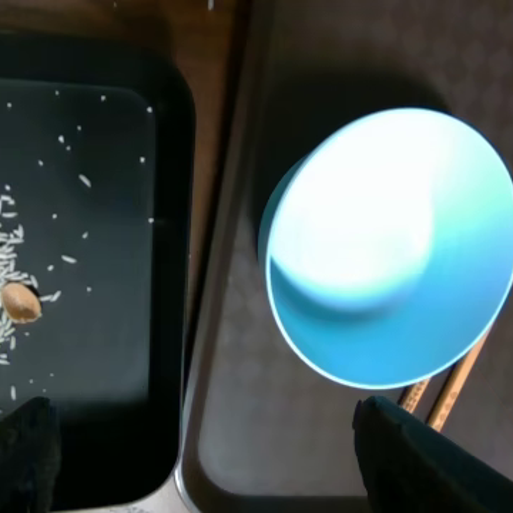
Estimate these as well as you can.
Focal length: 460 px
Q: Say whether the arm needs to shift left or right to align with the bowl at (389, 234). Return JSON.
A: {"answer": "right"}
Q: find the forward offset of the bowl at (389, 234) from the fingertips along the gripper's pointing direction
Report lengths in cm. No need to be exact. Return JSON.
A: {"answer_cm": 15}
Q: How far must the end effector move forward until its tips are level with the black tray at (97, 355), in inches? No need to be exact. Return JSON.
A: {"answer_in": 4}
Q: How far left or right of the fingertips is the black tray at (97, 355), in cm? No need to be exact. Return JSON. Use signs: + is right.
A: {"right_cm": -5}
